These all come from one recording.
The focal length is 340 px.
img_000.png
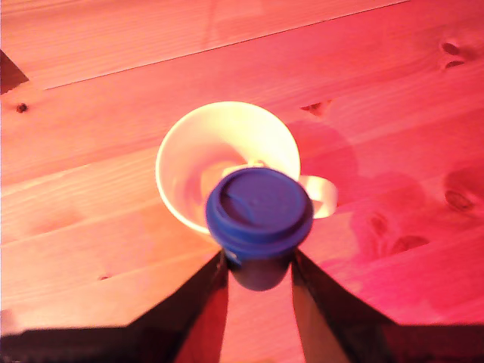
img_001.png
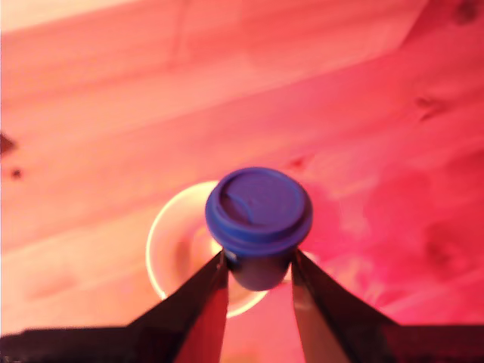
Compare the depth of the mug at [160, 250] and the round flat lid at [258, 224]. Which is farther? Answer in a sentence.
Between the mug at [160, 250] and the round flat lid at [258, 224], the object deeper in the scene is the mug.
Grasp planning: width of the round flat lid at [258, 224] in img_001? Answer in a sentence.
To fit around the round flat lid at [258, 224] in img_001, the fingers should spread 1.2 inches.
